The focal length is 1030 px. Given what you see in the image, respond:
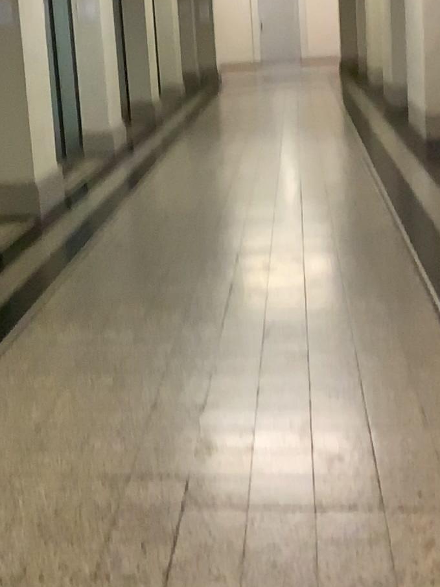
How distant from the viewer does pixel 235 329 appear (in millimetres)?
4851

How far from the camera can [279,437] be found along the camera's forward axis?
147 inches

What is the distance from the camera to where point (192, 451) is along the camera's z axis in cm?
365

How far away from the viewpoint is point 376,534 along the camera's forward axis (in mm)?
3066

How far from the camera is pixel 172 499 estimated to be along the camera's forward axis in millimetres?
3313
